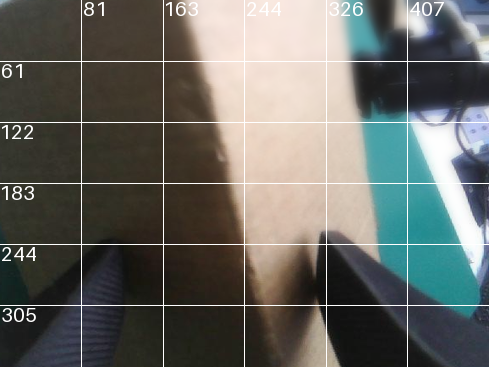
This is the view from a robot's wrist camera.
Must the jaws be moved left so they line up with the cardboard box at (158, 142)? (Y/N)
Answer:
Y
